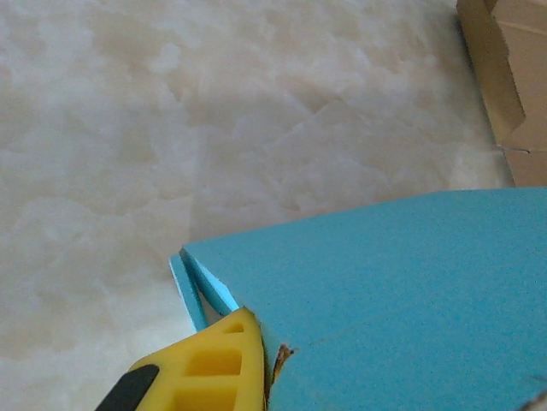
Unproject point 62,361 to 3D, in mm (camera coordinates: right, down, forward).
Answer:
(-95, 71, 154)

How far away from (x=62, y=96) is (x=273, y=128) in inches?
4.93

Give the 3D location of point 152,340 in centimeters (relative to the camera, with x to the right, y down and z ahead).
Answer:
(-5.9, 6.7, 17.0)

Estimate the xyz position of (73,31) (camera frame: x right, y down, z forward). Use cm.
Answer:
(-11.5, -10.4, 19.6)

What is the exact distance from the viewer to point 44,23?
191 millimetres

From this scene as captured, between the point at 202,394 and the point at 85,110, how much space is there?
0.589 ft

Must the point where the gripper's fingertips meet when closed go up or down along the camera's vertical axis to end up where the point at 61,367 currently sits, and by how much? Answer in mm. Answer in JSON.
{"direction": "down", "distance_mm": 39}

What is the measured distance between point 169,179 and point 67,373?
0.11 m

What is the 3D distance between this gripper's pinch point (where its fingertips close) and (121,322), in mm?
107

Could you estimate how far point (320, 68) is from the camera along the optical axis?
256 millimetres

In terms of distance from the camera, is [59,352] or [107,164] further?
[107,164]

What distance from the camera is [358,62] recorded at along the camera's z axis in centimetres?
27.2

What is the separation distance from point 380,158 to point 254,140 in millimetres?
101

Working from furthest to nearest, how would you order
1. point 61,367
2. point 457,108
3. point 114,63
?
point 457,108
point 114,63
point 61,367

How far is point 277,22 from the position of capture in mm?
253

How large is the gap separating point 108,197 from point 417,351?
166 millimetres

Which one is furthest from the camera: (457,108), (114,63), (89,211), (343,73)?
(457,108)

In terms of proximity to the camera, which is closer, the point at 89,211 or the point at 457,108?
the point at 89,211

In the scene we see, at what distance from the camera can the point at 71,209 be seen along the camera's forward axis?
17.2cm

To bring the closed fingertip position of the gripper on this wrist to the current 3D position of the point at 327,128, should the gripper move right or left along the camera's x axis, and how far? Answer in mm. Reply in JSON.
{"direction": "right", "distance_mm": 43}

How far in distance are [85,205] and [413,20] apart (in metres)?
0.32

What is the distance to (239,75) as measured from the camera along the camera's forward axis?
0.23 m

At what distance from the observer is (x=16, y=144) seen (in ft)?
0.56

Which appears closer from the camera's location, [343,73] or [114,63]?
[114,63]

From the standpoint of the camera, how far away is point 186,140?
20.4 cm

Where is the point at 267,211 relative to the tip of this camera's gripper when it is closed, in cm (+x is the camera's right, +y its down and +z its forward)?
(-0.1, -3.2, 11.7)

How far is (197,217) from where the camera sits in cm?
19.4
